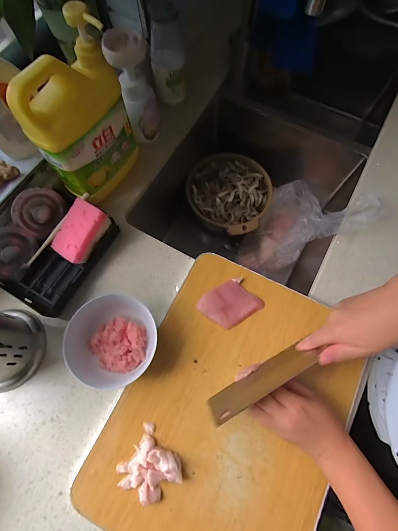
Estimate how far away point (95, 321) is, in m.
0.379
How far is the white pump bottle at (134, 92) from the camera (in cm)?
49.0
